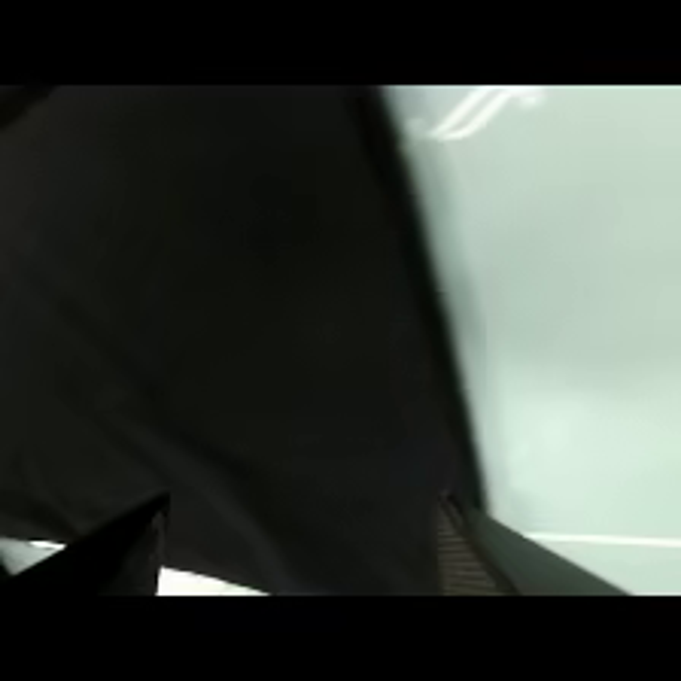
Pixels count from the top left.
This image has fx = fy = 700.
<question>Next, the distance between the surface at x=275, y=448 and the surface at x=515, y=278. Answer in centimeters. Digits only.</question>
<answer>12.1</answer>
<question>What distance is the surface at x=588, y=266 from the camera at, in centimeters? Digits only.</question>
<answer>17.4</answer>
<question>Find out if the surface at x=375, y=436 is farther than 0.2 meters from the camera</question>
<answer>yes</answer>
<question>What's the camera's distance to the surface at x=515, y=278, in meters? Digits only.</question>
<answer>0.187</answer>
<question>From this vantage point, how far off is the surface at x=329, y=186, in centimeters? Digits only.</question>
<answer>20.9</answer>
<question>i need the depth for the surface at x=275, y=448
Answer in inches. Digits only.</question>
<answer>10.7</answer>
